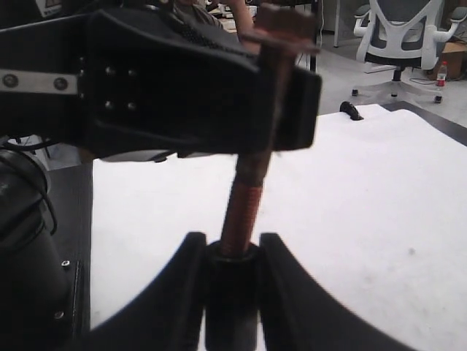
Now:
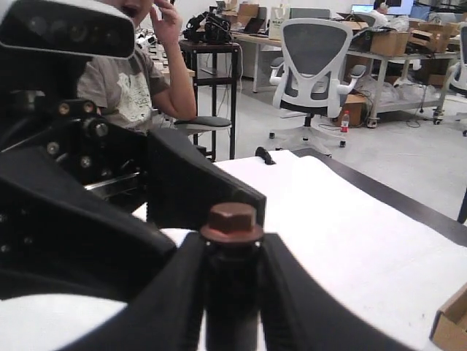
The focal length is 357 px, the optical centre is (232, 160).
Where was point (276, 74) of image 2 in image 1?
[361, 24]
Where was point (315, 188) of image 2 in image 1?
[409, 144]
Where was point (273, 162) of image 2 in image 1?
[361, 118]
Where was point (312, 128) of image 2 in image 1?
[402, 82]
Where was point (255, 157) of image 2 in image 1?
[340, 113]
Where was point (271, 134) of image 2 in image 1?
[354, 91]
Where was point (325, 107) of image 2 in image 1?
[419, 58]
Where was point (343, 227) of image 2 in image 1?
[443, 186]
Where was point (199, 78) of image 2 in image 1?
hidden
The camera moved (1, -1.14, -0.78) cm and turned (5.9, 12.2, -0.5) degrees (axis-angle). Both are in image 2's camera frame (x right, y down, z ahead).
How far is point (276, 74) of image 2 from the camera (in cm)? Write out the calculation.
In image 1: (361, 24)
Lens distortion: small
Without the rotation = (361, 24) rotated by (-5.9, -12.2, 0.5) degrees = (278, 71)
Shift in y = 71 - 74 = -3 px, too small to triangulate
Depth by eye: about 259.1 cm
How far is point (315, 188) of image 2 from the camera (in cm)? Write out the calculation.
In image 1: (409, 144)
Lens distortion: small
Without the rotation = (409, 144) rotated by (-5.9, -12.2, 0.5) degrees = (322, 182)
Shift in x = 322 - 315 = 7 px, too small to triangulate
Depth by eye: about 67.0 cm
